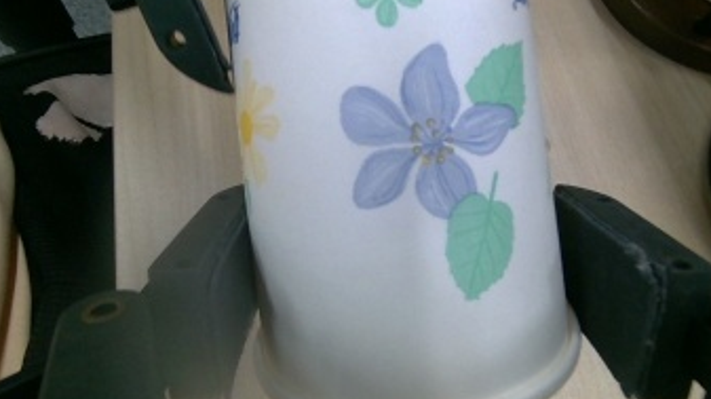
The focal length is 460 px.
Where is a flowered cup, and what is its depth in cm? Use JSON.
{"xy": [418, 338], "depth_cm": 6.2}
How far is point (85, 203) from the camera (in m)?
0.230
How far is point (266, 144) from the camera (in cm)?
6.6
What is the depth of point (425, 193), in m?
0.061
